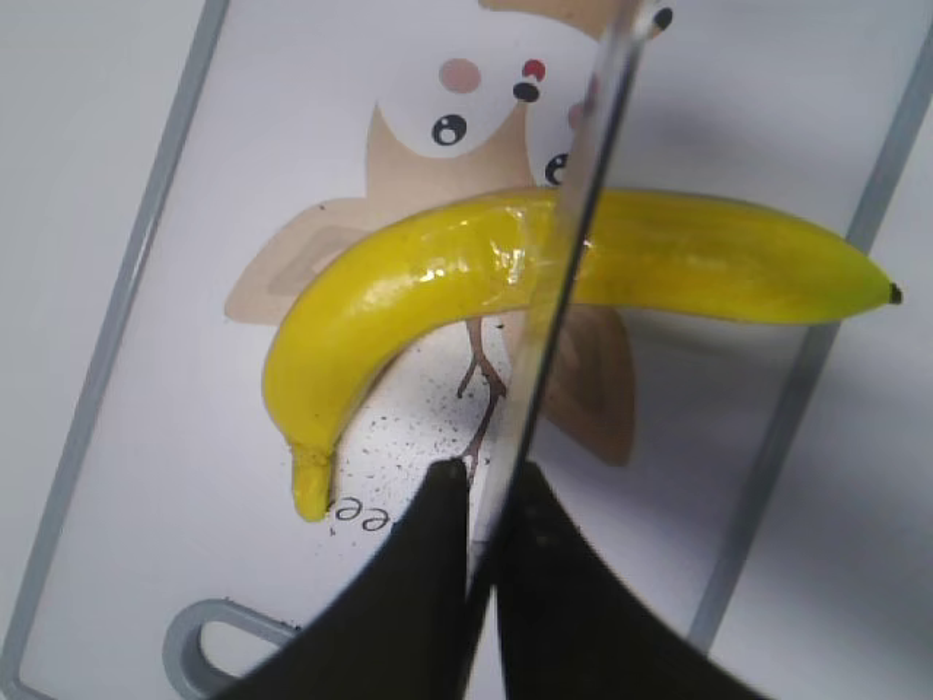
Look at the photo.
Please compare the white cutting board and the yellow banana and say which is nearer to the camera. The yellow banana
